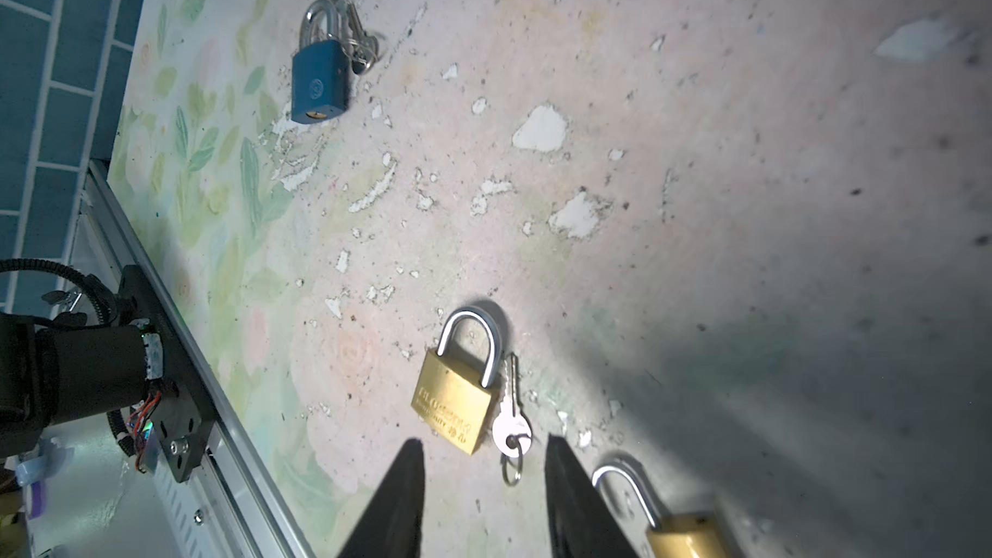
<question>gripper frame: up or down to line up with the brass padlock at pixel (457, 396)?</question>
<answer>down</answer>
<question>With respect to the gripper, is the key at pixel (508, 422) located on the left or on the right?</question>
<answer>right</answer>
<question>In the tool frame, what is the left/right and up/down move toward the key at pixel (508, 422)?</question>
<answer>right 1.3 cm / down 3.7 cm</answer>
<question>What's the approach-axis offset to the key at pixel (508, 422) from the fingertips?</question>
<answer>4.0 cm</answer>
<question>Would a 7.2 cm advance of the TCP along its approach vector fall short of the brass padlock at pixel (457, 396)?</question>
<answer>nope</answer>
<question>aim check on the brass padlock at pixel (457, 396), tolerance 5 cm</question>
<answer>yep</answer>
